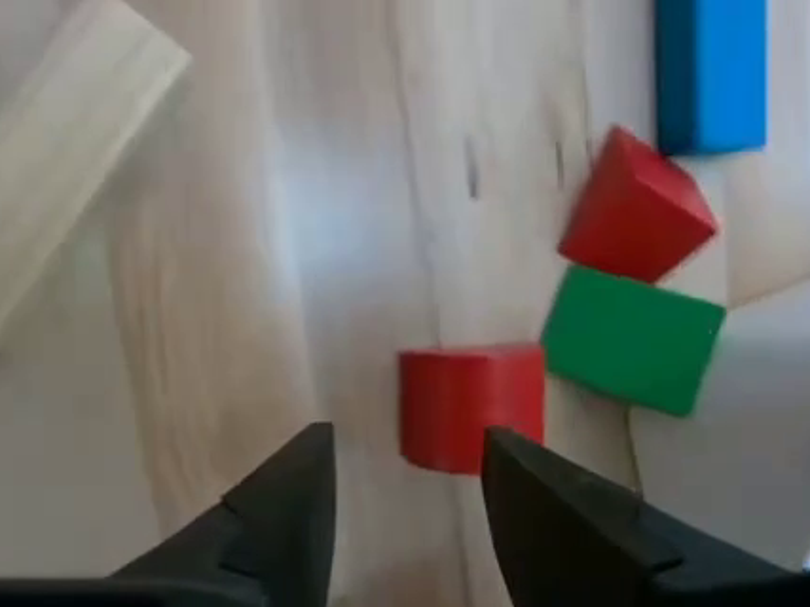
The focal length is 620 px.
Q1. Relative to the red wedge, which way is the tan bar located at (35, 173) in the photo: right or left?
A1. left

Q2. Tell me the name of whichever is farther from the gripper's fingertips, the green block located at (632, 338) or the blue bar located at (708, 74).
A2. the blue bar

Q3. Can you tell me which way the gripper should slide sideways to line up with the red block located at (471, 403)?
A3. right

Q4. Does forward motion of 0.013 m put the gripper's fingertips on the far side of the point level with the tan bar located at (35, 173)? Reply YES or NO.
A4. NO

